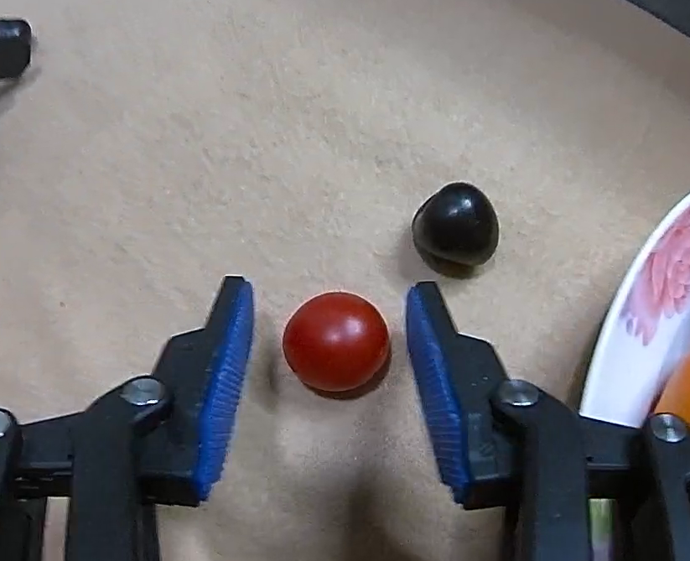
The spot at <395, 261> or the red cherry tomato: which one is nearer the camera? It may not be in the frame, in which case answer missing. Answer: The red cherry tomato.
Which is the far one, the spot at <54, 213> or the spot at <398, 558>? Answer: The spot at <54, 213>.
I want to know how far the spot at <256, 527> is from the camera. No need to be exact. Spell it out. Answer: One hundred twenty millimetres.
